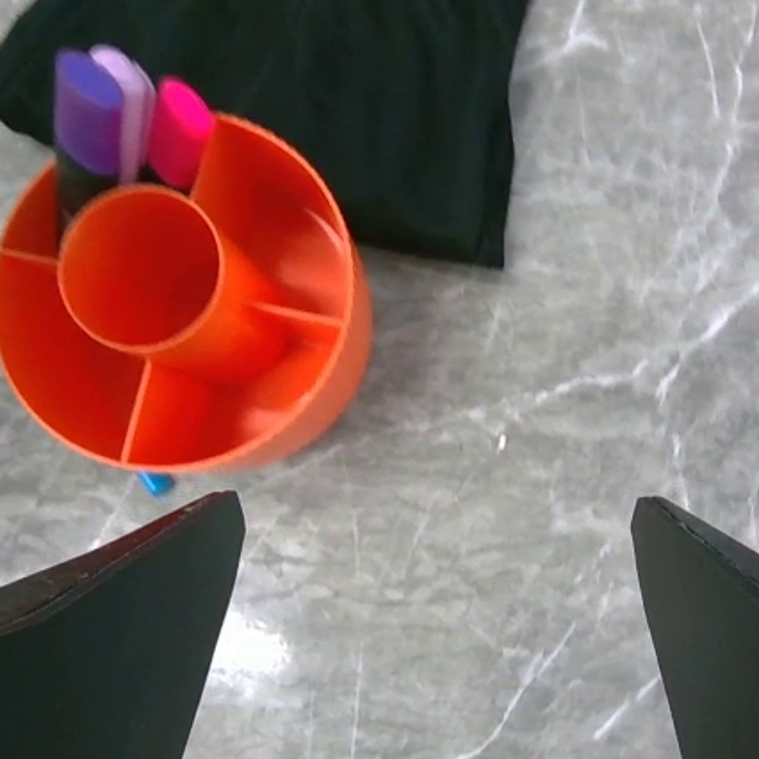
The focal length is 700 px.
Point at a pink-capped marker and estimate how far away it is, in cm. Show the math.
Location: (180, 125)
Endpoints: (152, 130), (206, 139)
Span in the image = √((206 - 152)² + (139 - 130)²) = 55 px
Real span ≈ 2.2 cm
Distance from the camera = focal length · real span / span in the image = 700 · 2.2 / 55 = 28.0 cm
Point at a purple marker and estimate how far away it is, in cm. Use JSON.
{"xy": [89, 97], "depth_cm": 23.4}
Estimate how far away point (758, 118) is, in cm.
38.0
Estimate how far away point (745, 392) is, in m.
0.367
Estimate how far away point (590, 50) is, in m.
0.385
